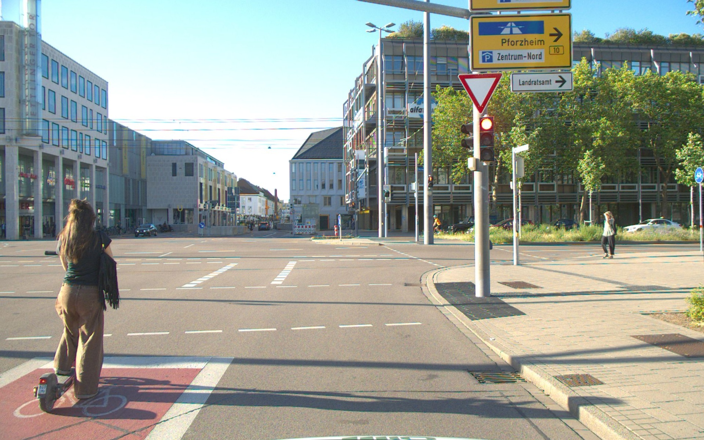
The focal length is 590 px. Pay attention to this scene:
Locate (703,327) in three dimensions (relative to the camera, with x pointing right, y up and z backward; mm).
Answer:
(4462, -1363, -7651)

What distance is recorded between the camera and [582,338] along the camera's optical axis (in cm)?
718

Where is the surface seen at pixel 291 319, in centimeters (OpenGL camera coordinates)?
(-100, -147, -887)

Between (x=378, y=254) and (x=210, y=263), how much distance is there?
6904mm

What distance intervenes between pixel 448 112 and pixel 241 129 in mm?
25634

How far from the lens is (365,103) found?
67.2 metres

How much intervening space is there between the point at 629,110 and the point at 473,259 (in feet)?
160

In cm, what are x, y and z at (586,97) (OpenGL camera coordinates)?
(2424, 1207, -6289)

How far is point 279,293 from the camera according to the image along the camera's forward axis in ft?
38.7

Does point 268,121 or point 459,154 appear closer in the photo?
point 268,121

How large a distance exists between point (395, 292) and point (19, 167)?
2389 inches

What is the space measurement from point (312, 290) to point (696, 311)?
685 cm

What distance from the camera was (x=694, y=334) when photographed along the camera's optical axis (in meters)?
7.10

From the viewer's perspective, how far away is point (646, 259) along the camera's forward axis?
64.1 ft

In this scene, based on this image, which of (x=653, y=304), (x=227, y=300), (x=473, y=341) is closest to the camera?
(x=473, y=341)

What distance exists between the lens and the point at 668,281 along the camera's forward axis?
12.8m

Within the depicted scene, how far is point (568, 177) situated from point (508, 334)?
67584 mm

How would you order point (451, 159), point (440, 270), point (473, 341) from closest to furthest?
point (473, 341)
point (440, 270)
point (451, 159)

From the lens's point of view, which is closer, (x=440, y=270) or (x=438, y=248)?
(x=440, y=270)

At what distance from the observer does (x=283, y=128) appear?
121 feet

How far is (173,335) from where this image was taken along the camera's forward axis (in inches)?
301

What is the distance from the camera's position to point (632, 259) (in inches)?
782

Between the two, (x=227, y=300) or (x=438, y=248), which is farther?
(x=438, y=248)
